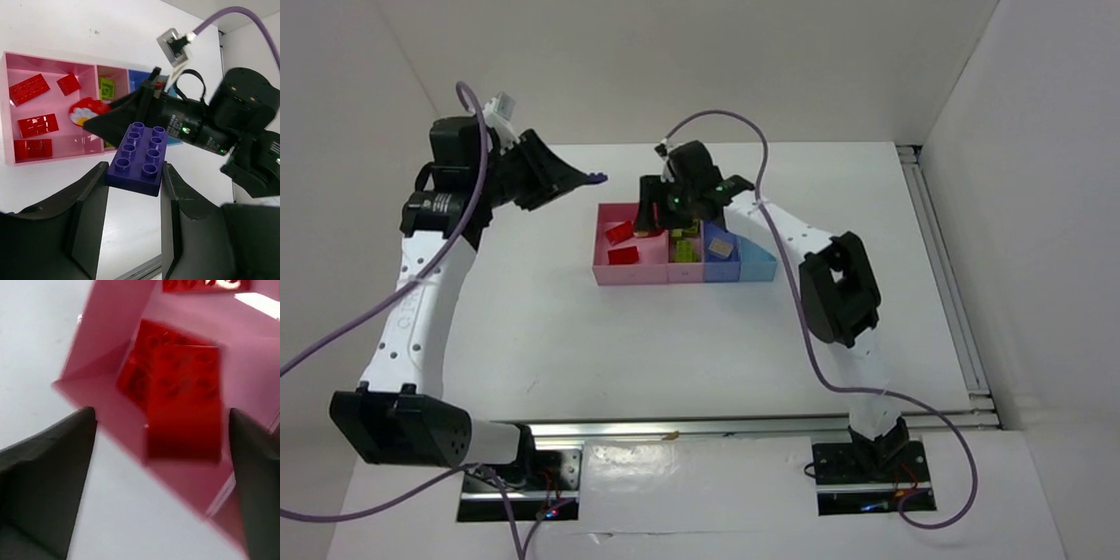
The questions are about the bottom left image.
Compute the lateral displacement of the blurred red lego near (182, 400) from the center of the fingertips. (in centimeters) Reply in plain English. Measured left/right from the fingertips, the blurred red lego near (182, 400) sits 1.0 centimetres right.
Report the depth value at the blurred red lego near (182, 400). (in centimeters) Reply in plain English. The estimated depth of the blurred red lego near (182, 400) from the camera is 13.1 centimetres.
